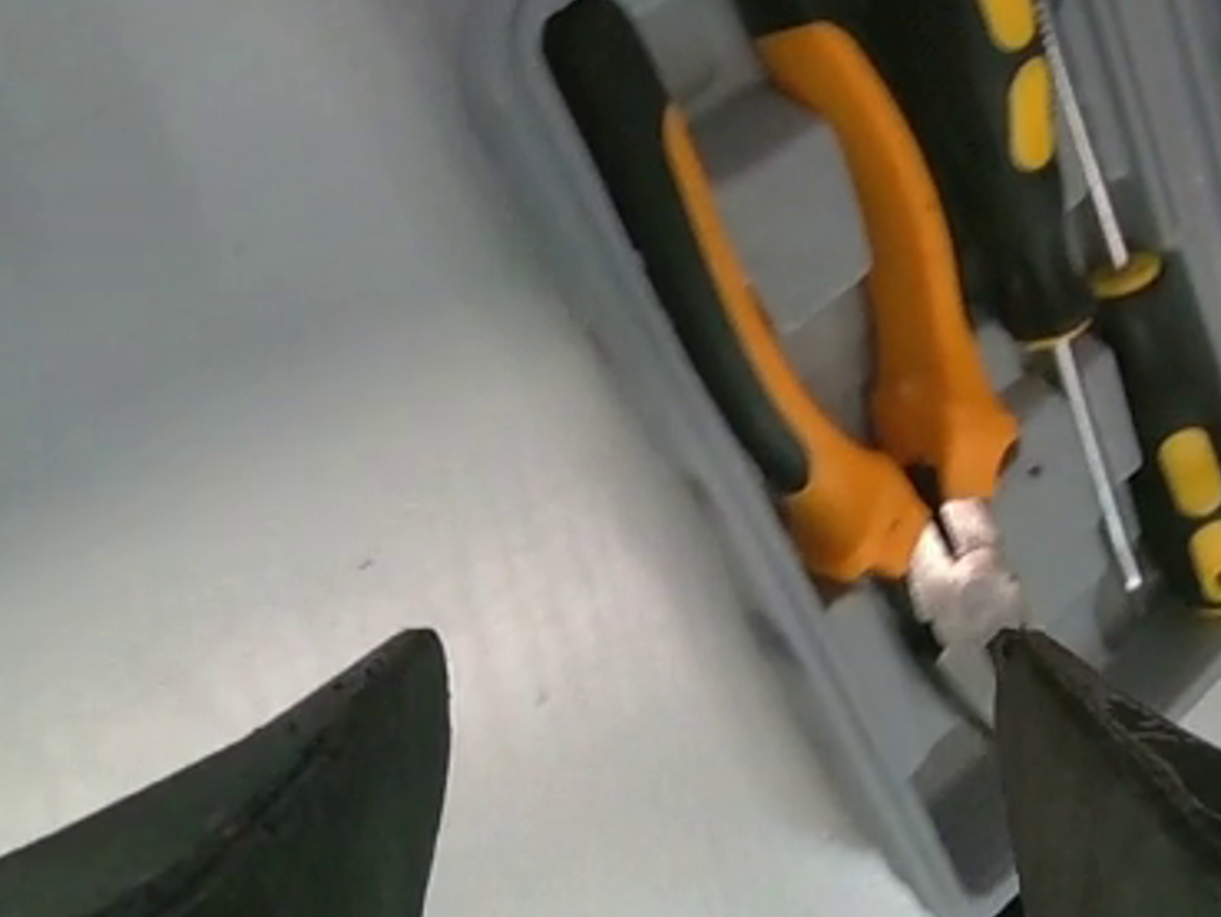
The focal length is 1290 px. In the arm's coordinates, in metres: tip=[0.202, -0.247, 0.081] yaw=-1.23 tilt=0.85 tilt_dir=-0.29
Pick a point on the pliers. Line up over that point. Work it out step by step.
Pliers: at (901, 518)
Going straight down, the gripper lands at: (477, 542)
Offset right in the image ≈ 0.068 m
Offset up in the image ≈ -0.002 m
Image right, in the arm's axes = (cos(yaw), sin(yaw)) = (cos(-1.23), sin(-1.23)) = (0.334, -0.942)
Image up, in the arm's axes = (-sin(yaw), cos(yaw)) = (0.942, 0.334)
Move = offset right × image right + offset up × image up = 0.068 × (0.334, -0.942) + (-0.002) × (0.942, 0.334) = (0.021, -0.065) m
Goal = tip + move = (0.202, -0.247) + (0.021, -0.065) = (0.223, -0.312) m
Distance to move = √(0.021² + (-0.065)²) = 0.068 m
Lined up before moving (within 0.02 m)? 0.068 ≥ 0.02, so no
